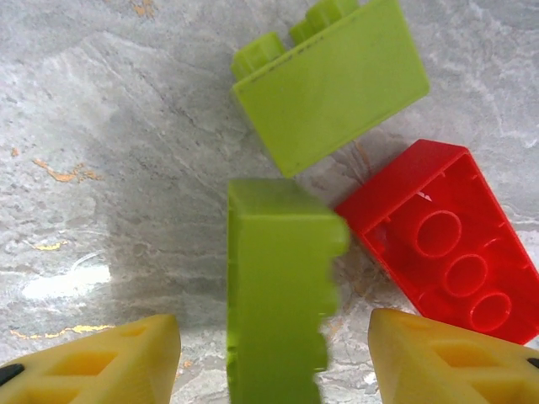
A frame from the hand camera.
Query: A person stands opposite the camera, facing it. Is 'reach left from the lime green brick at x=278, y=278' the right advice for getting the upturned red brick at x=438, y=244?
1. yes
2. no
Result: 1. yes
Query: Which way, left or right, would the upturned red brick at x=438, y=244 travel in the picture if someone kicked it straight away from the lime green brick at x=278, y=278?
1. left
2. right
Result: 2. right
